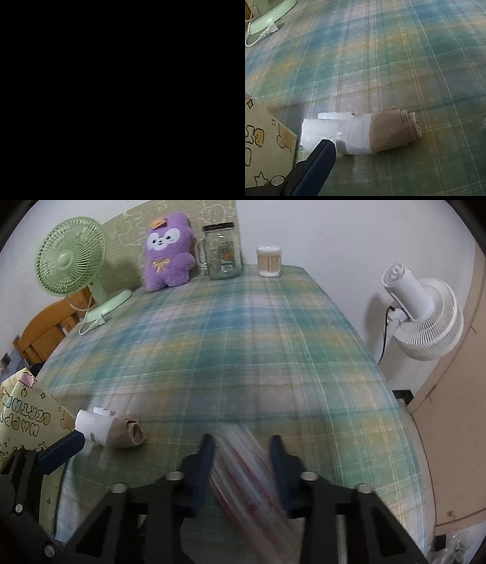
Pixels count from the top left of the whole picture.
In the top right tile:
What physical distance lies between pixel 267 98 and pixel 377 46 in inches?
6.09

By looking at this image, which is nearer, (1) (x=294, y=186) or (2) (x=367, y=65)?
(1) (x=294, y=186)

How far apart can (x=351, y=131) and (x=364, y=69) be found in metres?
0.08

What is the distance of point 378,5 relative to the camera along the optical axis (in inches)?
11.34

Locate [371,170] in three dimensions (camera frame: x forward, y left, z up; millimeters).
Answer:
(130, -3, -52)

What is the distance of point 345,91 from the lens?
18.5 cm

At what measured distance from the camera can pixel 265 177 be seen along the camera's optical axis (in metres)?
0.11

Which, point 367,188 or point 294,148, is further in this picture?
point 294,148

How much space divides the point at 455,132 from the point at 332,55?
0.555 ft

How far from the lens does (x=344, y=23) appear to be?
0.909 feet

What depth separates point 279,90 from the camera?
0.22m

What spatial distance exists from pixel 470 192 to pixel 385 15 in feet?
0.81

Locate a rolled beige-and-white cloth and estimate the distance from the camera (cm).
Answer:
[375, 131], 13.1 cm

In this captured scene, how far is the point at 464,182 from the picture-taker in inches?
4.03

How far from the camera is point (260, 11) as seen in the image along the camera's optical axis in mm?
431

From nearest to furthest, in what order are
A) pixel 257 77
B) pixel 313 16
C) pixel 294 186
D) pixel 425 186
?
pixel 294 186, pixel 425 186, pixel 257 77, pixel 313 16

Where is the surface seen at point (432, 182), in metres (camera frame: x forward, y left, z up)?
(0.111, -0.041, -0.057)

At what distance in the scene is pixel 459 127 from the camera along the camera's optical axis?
127 mm
